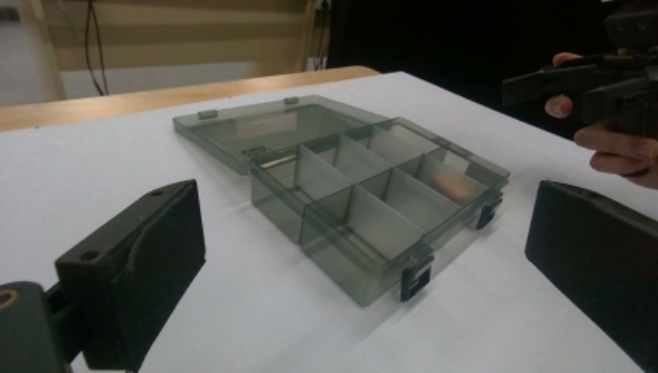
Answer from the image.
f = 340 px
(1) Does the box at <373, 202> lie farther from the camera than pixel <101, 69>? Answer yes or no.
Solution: No
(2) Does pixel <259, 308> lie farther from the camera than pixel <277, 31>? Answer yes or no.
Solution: No
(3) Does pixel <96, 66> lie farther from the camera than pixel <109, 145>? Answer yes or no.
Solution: Yes
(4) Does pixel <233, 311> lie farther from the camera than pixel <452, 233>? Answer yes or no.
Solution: No
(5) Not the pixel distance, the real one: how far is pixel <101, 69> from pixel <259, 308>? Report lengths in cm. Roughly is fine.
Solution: 150 cm
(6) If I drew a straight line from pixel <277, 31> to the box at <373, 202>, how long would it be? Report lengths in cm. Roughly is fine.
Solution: 172 cm
